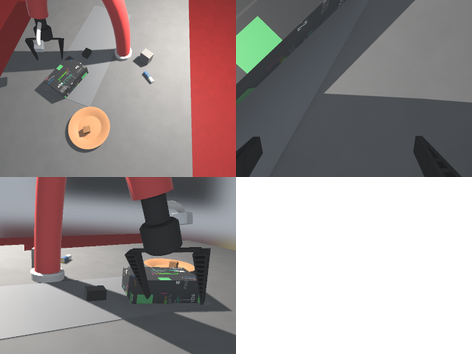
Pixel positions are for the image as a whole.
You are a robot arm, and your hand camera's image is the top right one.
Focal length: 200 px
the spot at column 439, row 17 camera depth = 7.9 inches.
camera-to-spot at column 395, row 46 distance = 7.5 inches.
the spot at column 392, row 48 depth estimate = 7.5 inches.
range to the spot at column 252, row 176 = 6.7 inches.
